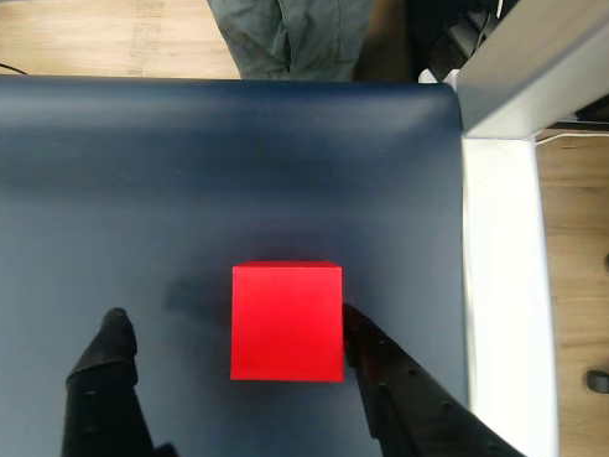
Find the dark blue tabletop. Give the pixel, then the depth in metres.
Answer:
(142, 193), 0.151 metres

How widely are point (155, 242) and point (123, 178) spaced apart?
0.122ft

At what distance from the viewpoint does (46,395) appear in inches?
5.76

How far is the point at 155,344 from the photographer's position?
0.495 feet

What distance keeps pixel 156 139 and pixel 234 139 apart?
0.134ft

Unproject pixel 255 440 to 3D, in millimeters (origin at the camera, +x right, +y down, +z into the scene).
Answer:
(-25, 104, 153)

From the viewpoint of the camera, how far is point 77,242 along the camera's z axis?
0.148 m

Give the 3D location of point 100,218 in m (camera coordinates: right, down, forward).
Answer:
(-0.105, -0.005, 0.149)

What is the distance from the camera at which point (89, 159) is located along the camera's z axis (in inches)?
5.88

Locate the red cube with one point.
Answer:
(286, 321)

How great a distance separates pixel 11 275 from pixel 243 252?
12.0cm

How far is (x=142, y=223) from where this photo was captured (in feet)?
0.496

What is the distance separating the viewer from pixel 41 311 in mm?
146

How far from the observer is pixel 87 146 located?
0.149m

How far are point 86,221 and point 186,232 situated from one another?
5.2cm

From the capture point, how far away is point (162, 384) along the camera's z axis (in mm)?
151
